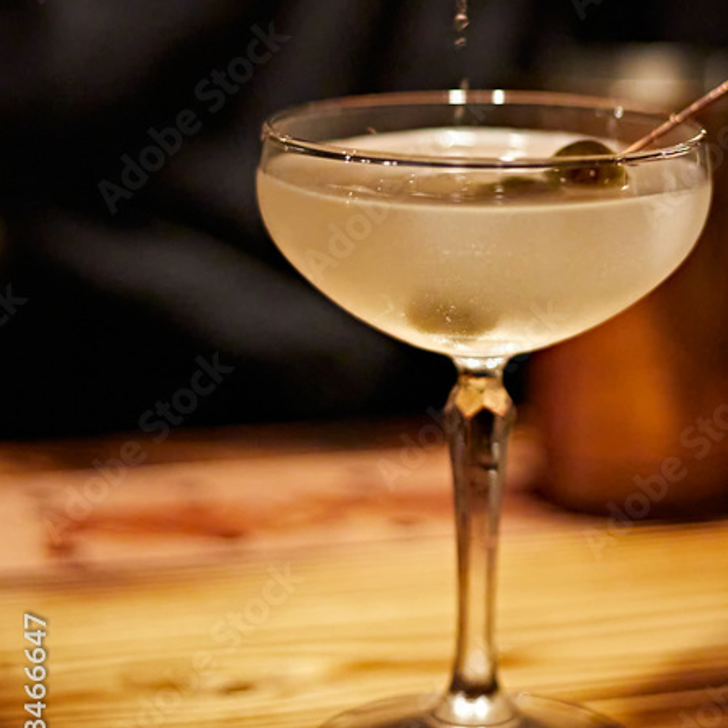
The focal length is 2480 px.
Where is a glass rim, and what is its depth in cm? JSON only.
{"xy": [456, 101], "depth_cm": 56.3}
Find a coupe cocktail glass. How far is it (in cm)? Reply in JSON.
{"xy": [481, 300], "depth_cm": 49.7}
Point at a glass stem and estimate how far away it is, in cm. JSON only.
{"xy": [476, 549], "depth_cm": 51.8}
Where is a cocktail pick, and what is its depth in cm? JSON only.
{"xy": [727, 87], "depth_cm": 51.6}
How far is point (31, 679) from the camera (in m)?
0.521
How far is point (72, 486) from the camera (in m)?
0.613
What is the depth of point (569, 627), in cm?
56.5
